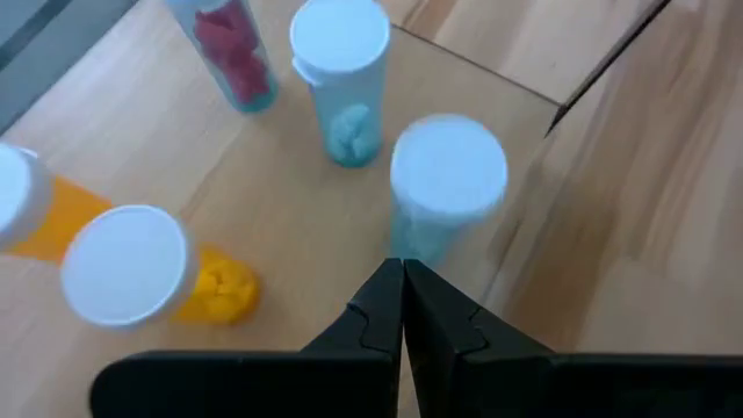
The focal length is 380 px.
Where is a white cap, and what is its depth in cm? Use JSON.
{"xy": [130, 265], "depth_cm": 7.8}
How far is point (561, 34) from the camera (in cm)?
22.3
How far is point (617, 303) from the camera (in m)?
0.176
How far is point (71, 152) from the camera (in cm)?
15.2
